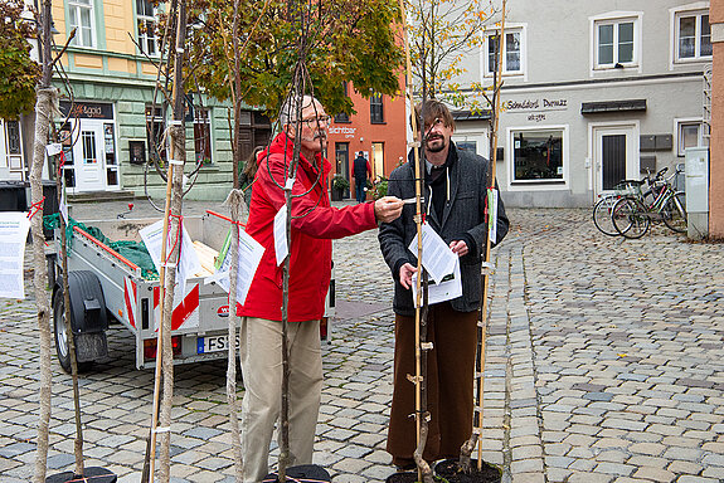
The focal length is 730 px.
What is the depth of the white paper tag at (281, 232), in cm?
295.3
